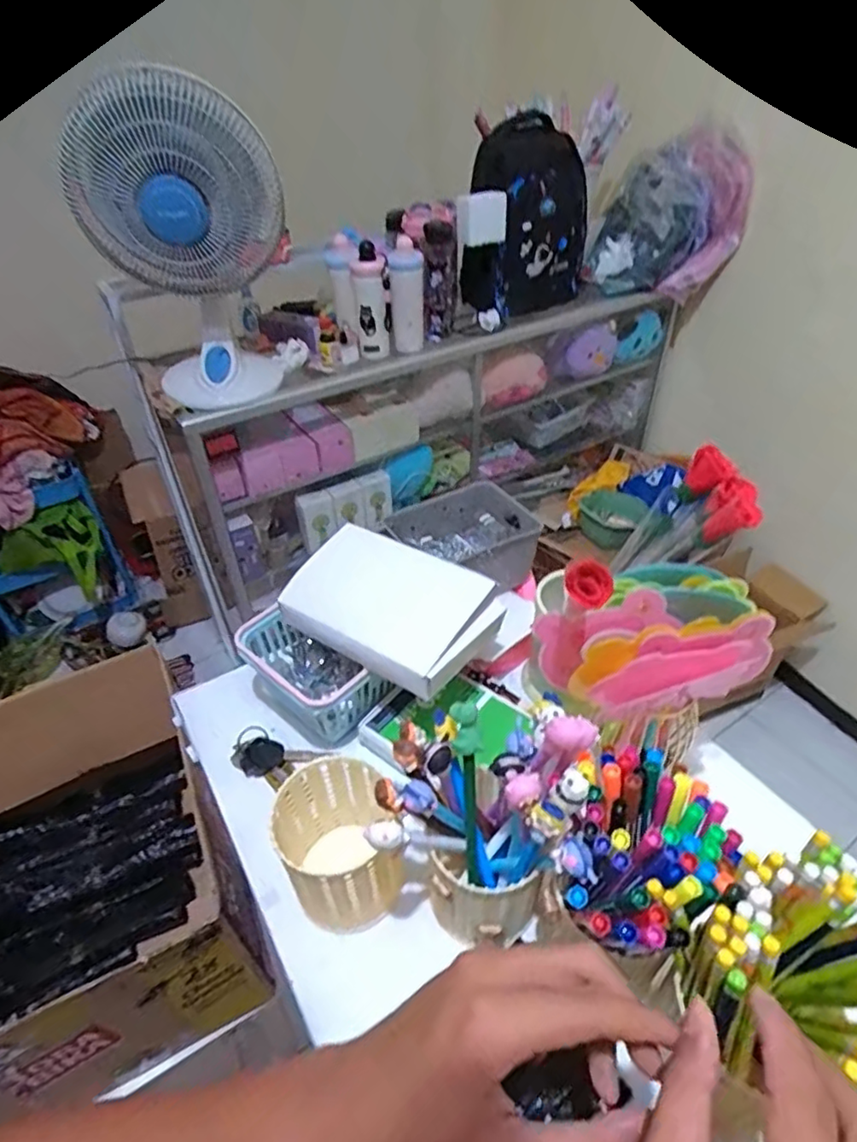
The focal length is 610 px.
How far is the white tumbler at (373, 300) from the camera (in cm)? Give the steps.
Endpoints: (365, 240), (375, 360)
True size ≈ 26.6 cm
Size in pixels = √((375 − 365)² + (360 − 240)²) = 120 px
Depth = focal length × true size ÷ size in pixels = 610 × 26.6 ÷ 120 = 135.2 cm
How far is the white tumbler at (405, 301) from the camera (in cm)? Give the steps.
Endpoints: (404, 234), (406, 354)
True size ≈ 27.1 cm
Size in pixels = √((406 − 404)² + (354 − 234)²) = 120 px
Depth = focal length × true size ÷ size in pixels = 610 × 27.1 ÷ 120 = 137.8 cm
